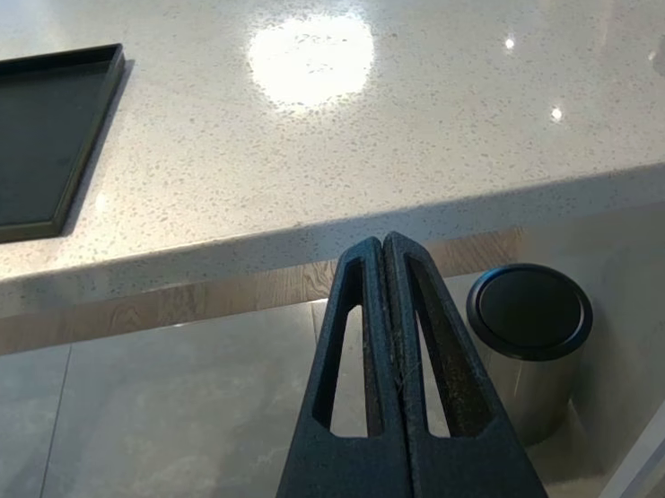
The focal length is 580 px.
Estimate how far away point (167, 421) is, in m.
1.233
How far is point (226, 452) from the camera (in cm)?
117.3
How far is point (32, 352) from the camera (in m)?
1.395
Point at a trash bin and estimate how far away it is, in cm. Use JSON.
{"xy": [528, 305], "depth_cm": 96.6}
